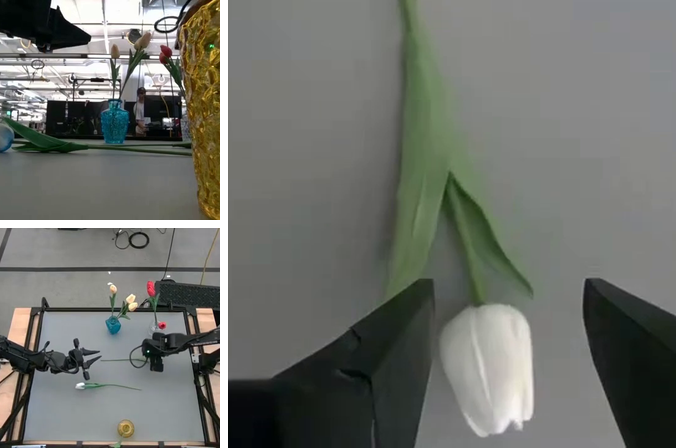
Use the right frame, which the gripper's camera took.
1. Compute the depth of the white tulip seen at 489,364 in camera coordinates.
Depth: 5.5 in.
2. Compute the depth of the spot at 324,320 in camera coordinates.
Depth: 5.9 in.
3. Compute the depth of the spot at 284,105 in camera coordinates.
Depth: 5.5 in.
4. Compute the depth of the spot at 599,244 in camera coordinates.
Depth: 6.5 in.
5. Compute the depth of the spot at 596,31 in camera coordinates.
Depth: 6.1 in.
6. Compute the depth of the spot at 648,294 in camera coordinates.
Depth: 6.8 in.
